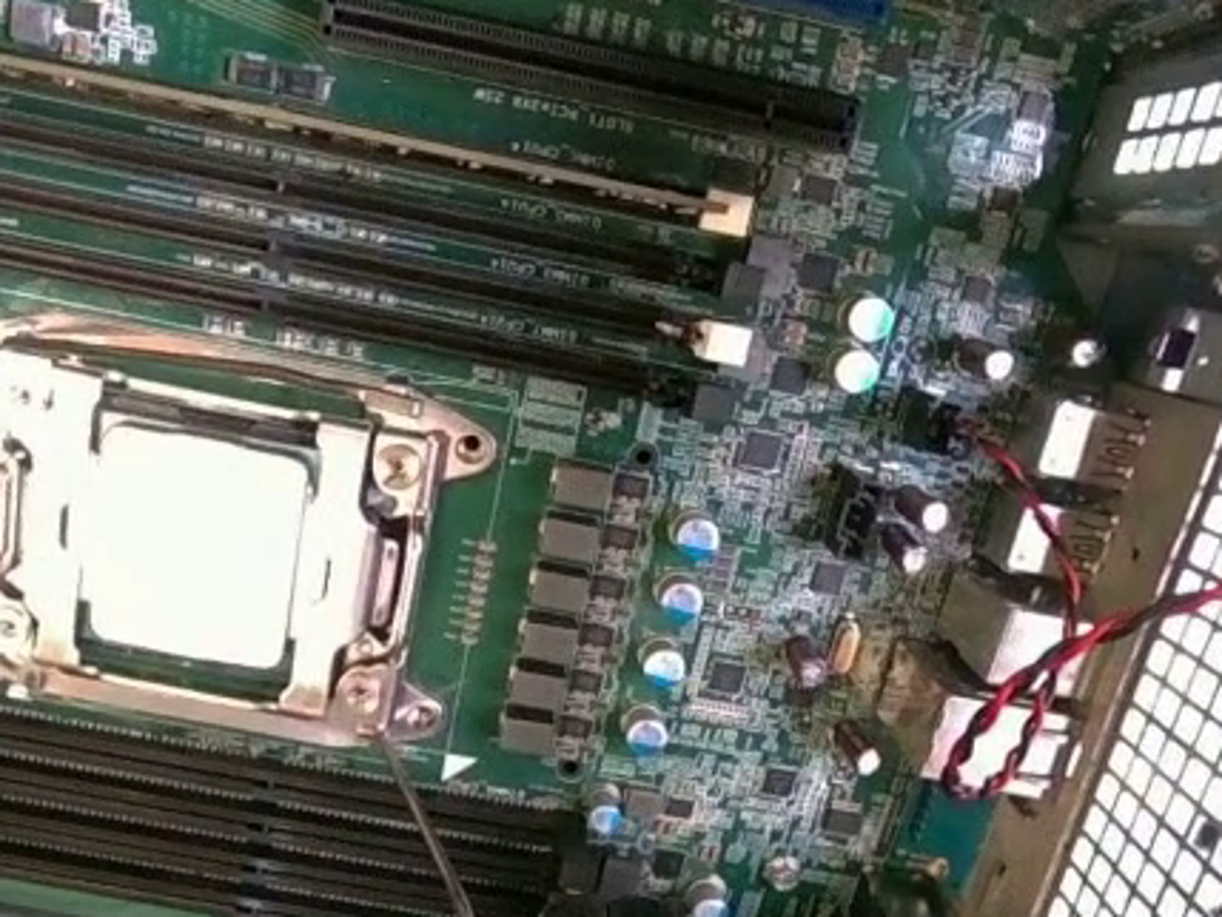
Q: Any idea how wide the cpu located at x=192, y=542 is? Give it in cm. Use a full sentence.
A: The span of the cpu located at x=192, y=542 from edge to edge is 4.0 centimetres.
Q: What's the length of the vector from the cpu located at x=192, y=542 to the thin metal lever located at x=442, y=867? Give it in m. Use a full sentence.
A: A straight line from the cpu located at x=192, y=542 to the thin metal lever located at x=442, y=867 would be 0.083 metres long.
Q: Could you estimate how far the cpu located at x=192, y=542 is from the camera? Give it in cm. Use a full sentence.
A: From where the picture was taken, the cpu located at x=192, y=542 is about 21.0 centimetres away.
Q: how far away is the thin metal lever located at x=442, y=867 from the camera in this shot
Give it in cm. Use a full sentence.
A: Measured from the camera, the thin metal lever located at x=442, y=867 is 23.1 centimetres away.
